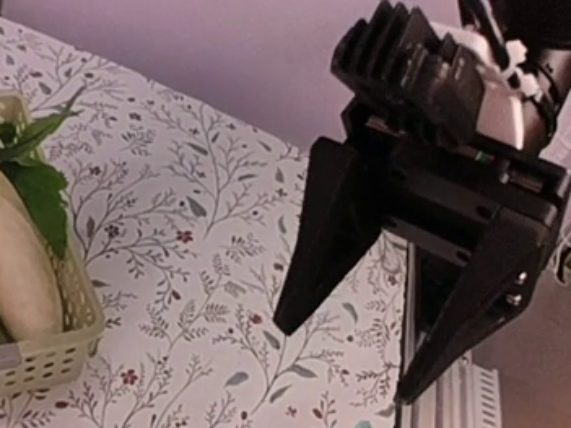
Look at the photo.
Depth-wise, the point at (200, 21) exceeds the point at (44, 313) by 39.0 centimeters.
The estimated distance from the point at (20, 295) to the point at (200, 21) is 52.1 centimeters.
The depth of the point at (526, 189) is 19.7 centimeters.
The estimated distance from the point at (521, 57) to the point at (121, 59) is 71.6 centimeters.
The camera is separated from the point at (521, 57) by 22.0 centimeters.
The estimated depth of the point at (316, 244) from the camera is 21.7 centimeters.
